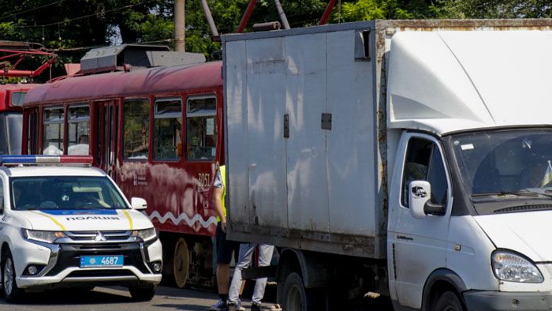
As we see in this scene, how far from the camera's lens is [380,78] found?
11.6 meters

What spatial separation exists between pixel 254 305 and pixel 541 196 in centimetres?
642

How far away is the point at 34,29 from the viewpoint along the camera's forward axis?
185 feet

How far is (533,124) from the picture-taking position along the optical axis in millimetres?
11074

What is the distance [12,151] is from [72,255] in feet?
39.1

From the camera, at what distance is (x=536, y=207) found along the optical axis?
10.4 metres

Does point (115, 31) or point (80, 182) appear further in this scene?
point (115, 31)

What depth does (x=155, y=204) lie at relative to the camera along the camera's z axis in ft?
72.1

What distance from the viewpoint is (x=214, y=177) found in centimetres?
1830

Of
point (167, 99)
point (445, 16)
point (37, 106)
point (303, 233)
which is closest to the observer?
point (303, 233)

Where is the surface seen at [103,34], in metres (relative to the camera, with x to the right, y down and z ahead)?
(-7.09, -4.99, 57.90)

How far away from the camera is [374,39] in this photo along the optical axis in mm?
11555

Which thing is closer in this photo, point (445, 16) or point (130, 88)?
point (130, 88)

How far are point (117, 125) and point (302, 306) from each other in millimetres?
11068

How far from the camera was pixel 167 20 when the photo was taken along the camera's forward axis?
5578 cm

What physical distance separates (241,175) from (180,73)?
7.57 meters

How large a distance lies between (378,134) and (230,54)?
3326 millimetres

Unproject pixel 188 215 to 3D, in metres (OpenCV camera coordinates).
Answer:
(-1.31, 0.90, 20.87)

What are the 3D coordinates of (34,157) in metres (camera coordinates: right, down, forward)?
(-3.43, 0.03, 19.99)

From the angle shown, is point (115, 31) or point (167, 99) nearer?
point (167, 99)

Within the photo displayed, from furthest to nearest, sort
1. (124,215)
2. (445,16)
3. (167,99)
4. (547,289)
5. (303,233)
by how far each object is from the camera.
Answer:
1. (445,16)
2. (167,99)
3. (124,215)
4. (303,233)
5. (547,289)

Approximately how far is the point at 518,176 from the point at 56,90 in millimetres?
16784

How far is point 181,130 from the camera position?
69.2ft
